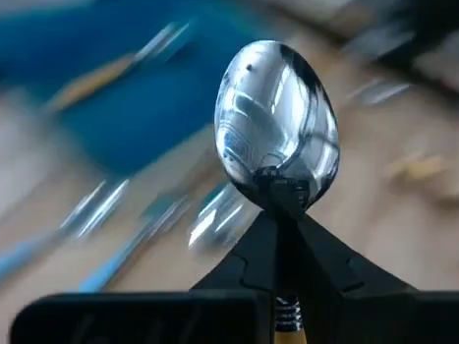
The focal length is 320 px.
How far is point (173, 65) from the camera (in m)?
0.41
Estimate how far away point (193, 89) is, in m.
0.39
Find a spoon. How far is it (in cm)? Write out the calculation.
Pixel: (276, 137)
Opposite edges: (216, 132), (335, 120)
Apparent span = √((335 - 216)² + (132 - 120)²) = 120 px
Physical span ≈ 4.2 cm
Distance from the camera = focal length × physical span / apparent span = 320 × 4.2 / 120 = 11.2 cm
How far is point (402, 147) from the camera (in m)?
0.41
